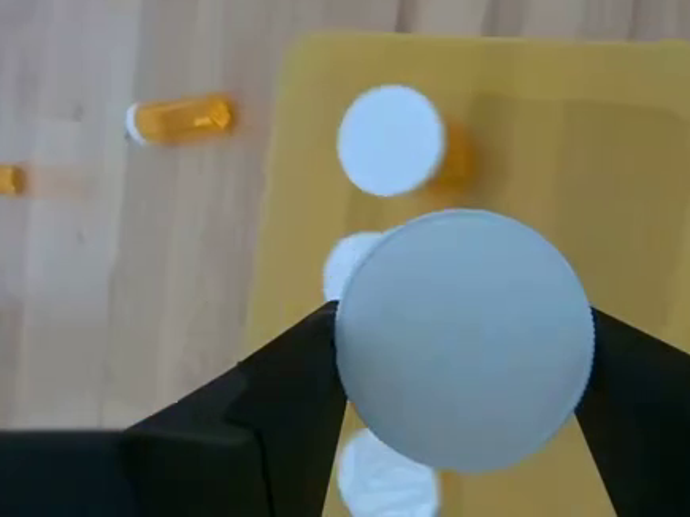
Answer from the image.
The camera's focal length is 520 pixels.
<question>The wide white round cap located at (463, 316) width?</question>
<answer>It's about 4.4 cm across.</answer>
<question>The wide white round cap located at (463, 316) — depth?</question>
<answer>I'd estimate 8.9 cm.</answer>
